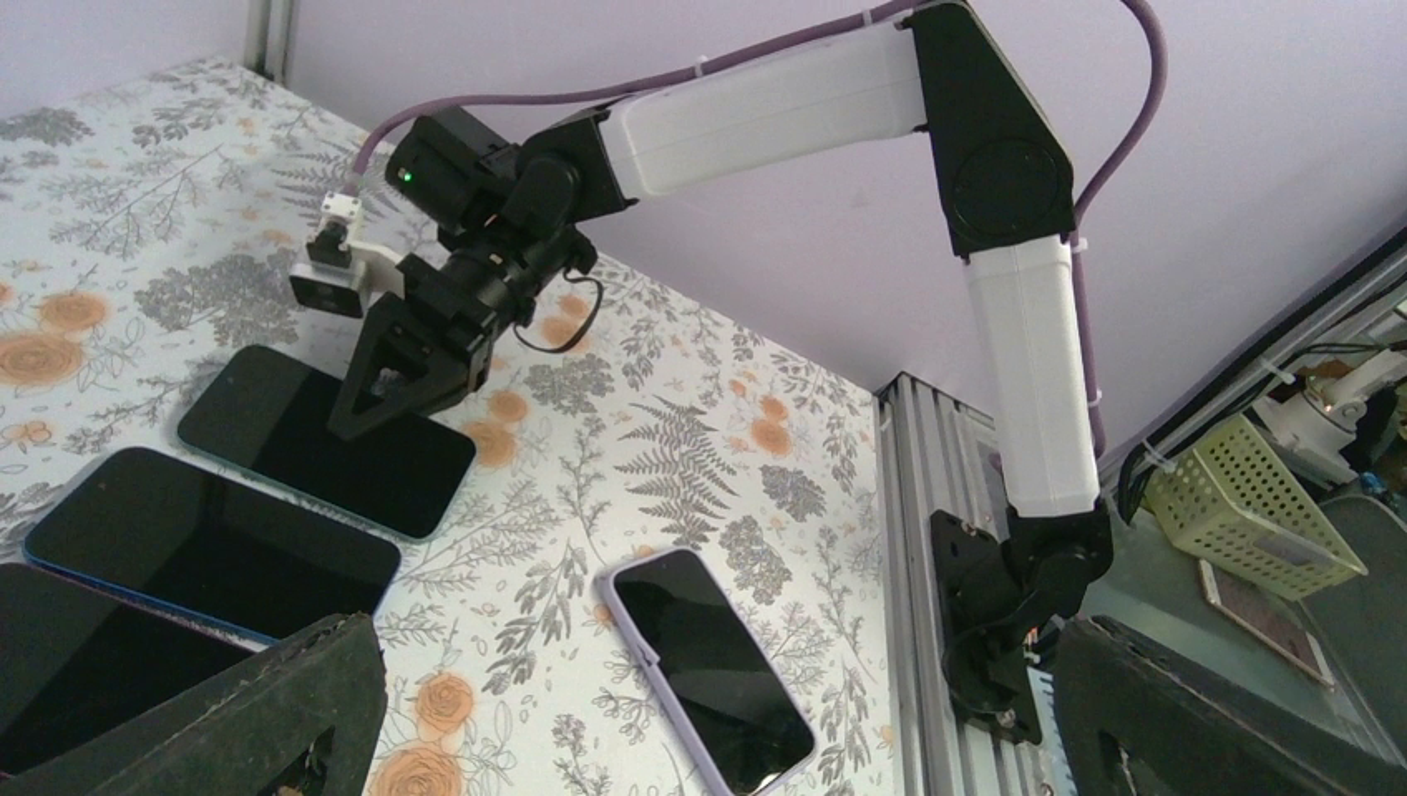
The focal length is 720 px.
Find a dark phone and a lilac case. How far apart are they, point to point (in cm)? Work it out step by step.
Dark phone: at (389, 476), depth ~ 42.0 cm
Lilac case: at (642, 654), depth ~ 41.3 cm
Difference across the image ~ 18.1 cm
Depth difference = 42.0 - 41.3 = 0.7 cm
Distance = sqrt(difference across the image**2 + depth difference**2) = sqrt(18.1**2 + 0.7**2) = 18.1 cm
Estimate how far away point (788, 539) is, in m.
0.548
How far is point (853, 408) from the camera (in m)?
0.722
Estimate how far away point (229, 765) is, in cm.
6.7
